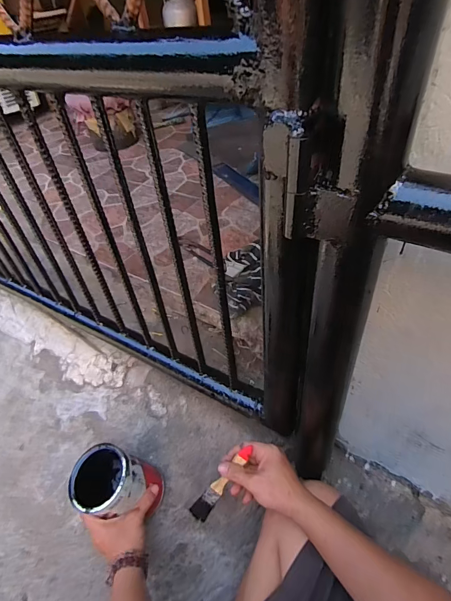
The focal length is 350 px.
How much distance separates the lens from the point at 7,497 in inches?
28.31

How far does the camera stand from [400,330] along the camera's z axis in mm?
410

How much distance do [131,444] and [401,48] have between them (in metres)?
0.735

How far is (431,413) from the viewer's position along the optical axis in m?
0.468

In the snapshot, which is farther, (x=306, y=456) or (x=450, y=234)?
(x=306, y=456)

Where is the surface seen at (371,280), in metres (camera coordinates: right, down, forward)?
(0.124, -0.017, 0.298)

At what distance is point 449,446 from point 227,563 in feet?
1.297

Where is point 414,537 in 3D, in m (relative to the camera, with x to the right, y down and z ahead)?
(0.301, 0.378, 0.557)

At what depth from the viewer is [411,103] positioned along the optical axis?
20.5 centimetres

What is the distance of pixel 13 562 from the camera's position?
656mm

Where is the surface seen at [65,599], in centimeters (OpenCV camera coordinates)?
(-27.6, 51.6, 60.2)

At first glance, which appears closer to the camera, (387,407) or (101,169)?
(387,407)

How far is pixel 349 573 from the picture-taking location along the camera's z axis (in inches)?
15.47

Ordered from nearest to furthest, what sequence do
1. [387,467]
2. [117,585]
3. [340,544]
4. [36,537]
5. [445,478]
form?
[340,544] < [117,585] < [445,478] < [387,467] < [36,537]

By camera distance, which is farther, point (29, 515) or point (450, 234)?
point (29, 515)

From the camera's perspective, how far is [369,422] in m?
0.549

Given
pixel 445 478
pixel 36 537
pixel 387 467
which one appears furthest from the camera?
pixel 36 537

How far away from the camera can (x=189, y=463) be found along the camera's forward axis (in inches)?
26.09

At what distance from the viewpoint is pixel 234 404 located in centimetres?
54.4

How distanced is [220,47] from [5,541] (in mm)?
886

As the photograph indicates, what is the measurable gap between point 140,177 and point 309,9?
126.4cm

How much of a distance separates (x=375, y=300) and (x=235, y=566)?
0.494 m

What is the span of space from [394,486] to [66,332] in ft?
2.545
